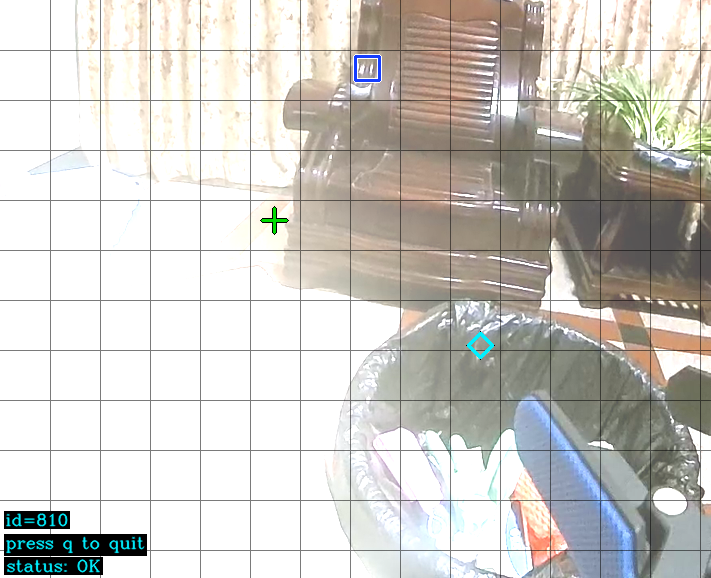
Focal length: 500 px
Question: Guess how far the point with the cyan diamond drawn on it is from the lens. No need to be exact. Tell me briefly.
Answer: Depth: 0.5 m.

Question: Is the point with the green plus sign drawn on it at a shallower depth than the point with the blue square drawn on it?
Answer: no

